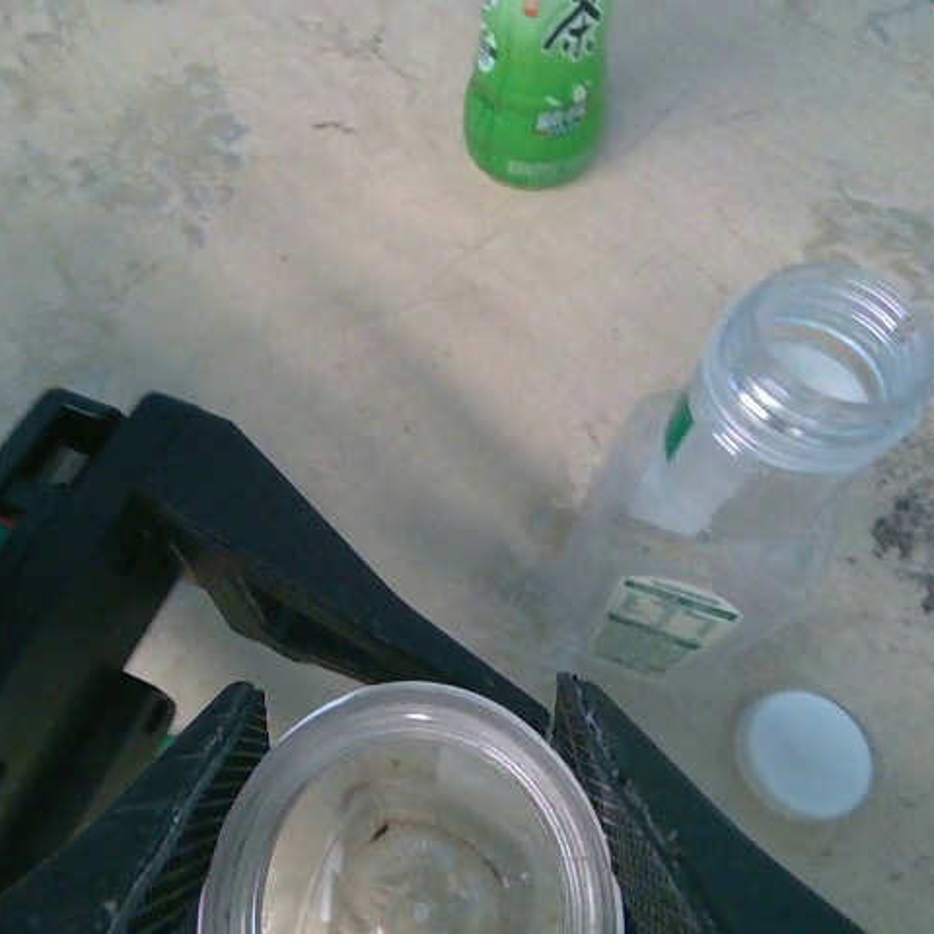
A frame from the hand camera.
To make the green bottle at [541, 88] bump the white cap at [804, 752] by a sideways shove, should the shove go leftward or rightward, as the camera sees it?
rightward
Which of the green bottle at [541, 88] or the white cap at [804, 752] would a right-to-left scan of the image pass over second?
the green bottle
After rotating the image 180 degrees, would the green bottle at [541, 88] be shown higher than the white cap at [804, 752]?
no
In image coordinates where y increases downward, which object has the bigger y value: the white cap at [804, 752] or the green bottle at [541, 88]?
the white cap
